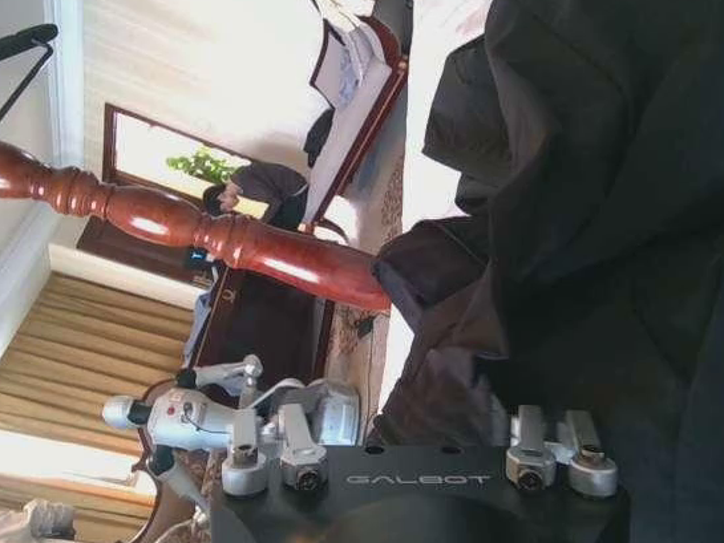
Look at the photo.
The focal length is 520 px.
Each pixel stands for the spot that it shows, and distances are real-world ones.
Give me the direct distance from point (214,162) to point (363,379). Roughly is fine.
The vector from point (214,162) to point (363,379) has a length of 10 feet.
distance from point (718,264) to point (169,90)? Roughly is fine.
Straight-line distance, point (718,264) to point (169,90): 15 feet.
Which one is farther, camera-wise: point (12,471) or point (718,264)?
From the camera's viewpoint, the farther of point (12,471) and point (718,264) is point (12,471).
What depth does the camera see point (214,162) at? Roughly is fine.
Point (214,162) sits 16 feet from the camera.
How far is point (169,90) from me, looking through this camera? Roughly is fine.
Measured from the camera, point (169,90) is 14 feet away.
